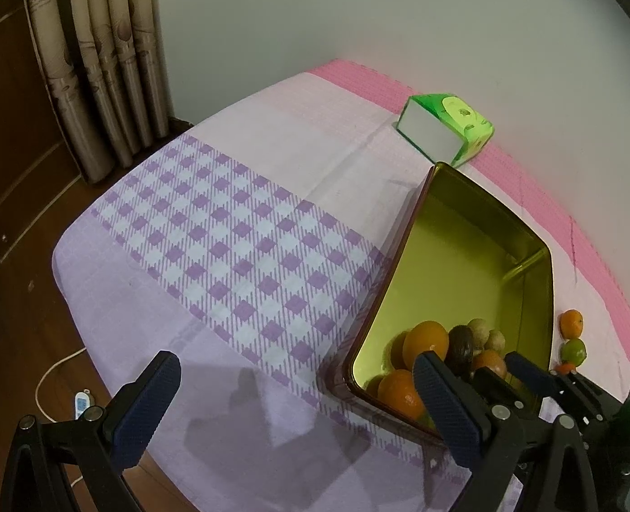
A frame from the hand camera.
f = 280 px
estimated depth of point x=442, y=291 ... 23.6 cm
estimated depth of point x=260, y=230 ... 23.1 cm
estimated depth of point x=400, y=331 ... 21.0 cm
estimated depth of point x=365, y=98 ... 38.7 cm
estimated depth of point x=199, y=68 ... 68.0 cm
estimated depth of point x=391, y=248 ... 24.4 cm
